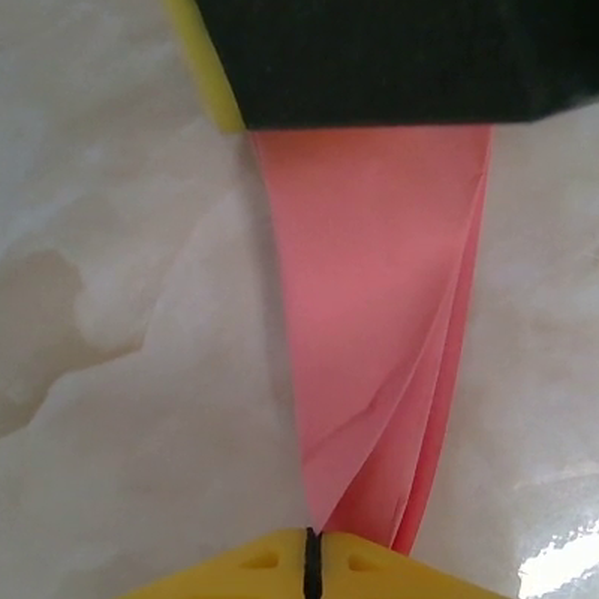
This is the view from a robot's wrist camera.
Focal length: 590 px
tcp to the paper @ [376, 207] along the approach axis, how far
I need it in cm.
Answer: 3.2
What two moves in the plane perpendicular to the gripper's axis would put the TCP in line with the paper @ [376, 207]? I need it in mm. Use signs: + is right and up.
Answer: (+11, +48)
